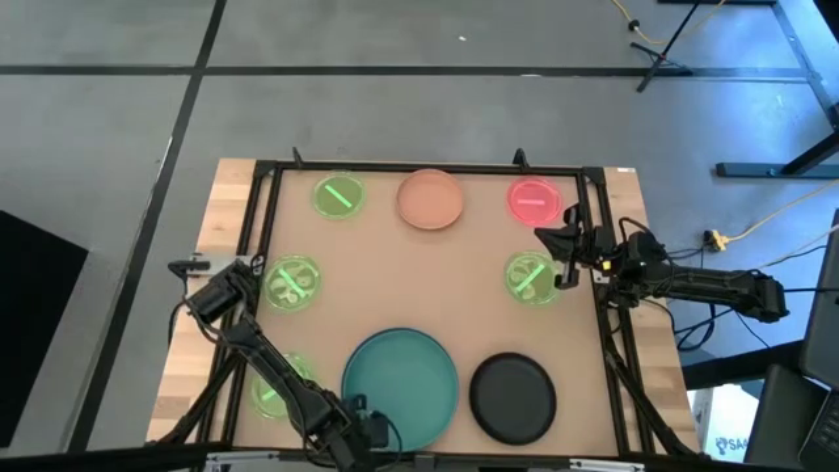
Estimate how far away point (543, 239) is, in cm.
83.8
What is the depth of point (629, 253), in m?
0.792
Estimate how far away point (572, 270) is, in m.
0.797
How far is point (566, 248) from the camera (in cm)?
81.8
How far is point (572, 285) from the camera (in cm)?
79.4
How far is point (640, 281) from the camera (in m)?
0.835
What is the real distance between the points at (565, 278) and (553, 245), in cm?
7.0
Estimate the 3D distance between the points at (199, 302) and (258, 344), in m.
0.118
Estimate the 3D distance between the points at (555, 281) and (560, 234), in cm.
9.6
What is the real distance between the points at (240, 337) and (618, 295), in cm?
77.0
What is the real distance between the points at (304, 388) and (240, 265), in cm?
38.2
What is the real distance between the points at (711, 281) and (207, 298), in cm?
92.4
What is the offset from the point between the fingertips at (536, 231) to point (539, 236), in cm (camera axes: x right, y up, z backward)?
0.6, -1.0, -0.3
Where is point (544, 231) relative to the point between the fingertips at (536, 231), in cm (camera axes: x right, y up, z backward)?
1.5, 0.0, 0.3
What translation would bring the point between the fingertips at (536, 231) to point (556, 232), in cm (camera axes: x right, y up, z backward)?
3.9, -0.3, 0.1
